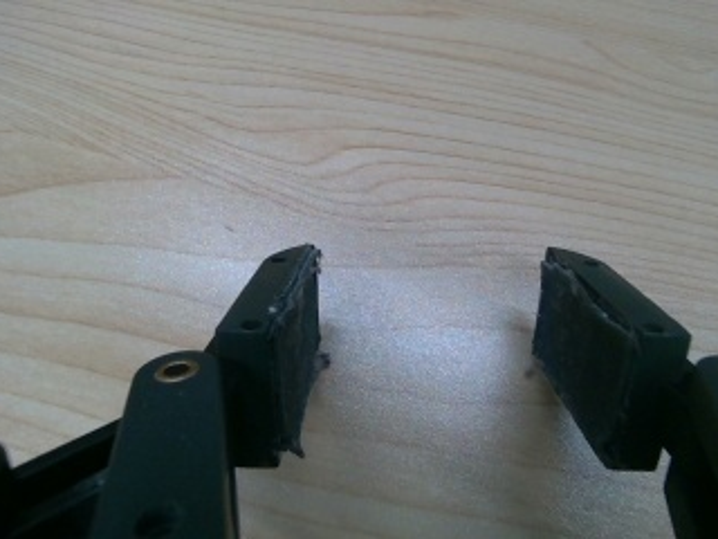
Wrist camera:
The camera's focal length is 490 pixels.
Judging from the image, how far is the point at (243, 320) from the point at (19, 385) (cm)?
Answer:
6.9 centimeters
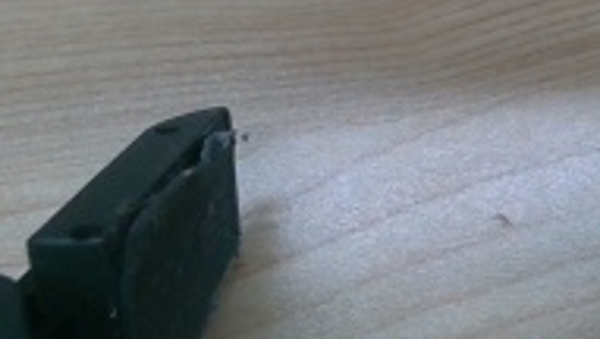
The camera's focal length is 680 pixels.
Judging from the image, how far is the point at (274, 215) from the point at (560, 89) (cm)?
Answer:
5.3 centimeters
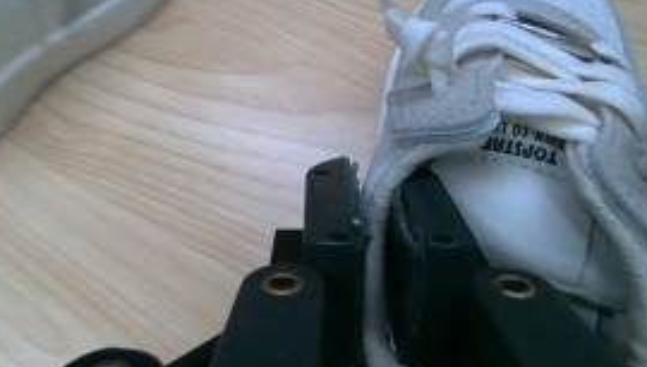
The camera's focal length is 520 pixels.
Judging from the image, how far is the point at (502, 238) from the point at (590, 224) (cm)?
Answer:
1.6 centimeters
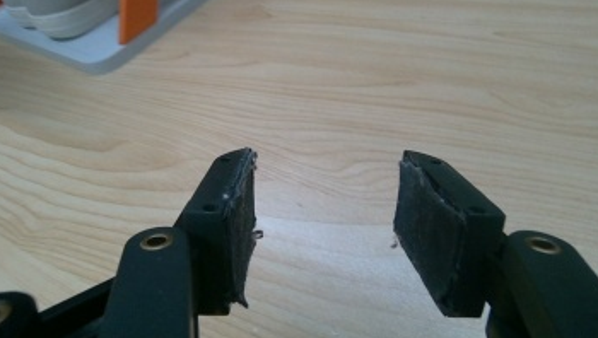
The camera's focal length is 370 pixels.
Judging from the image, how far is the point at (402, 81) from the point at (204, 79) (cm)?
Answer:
14.1 centimeters
